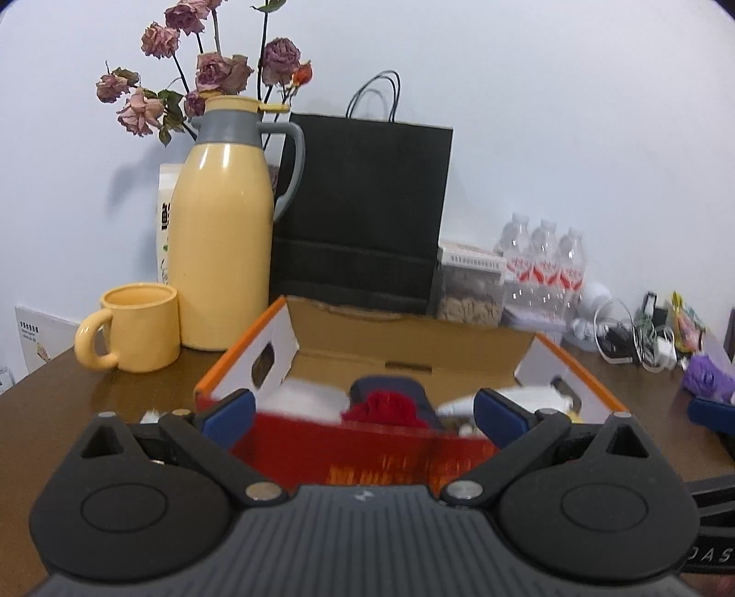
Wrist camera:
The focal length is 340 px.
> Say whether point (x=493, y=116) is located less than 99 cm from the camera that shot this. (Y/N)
Y
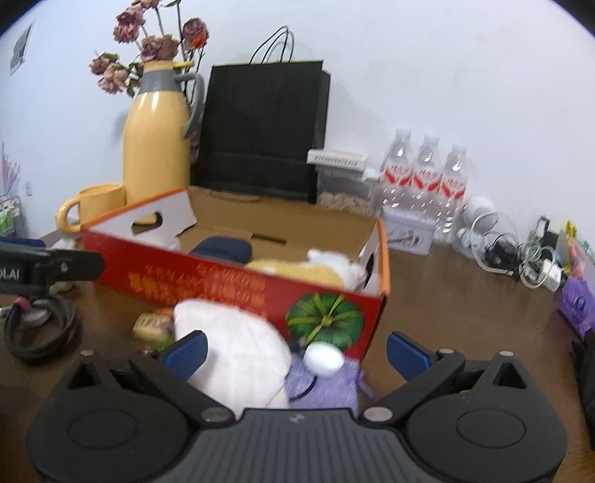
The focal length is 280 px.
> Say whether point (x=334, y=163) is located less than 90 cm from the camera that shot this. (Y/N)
Y
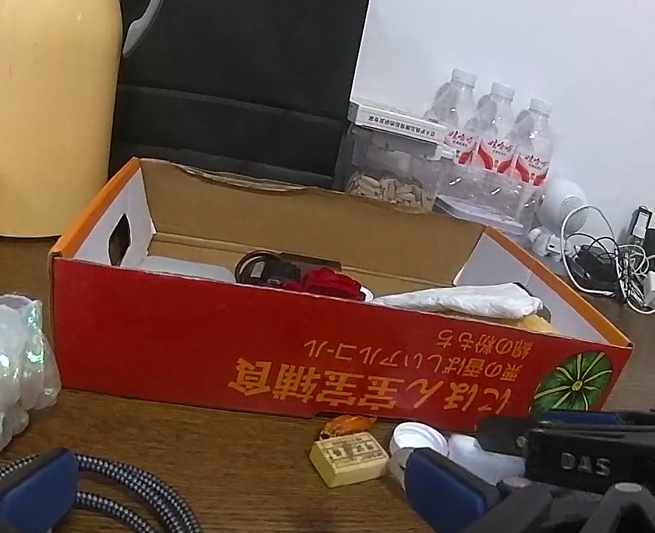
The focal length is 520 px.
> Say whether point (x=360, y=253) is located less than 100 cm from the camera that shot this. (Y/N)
Y
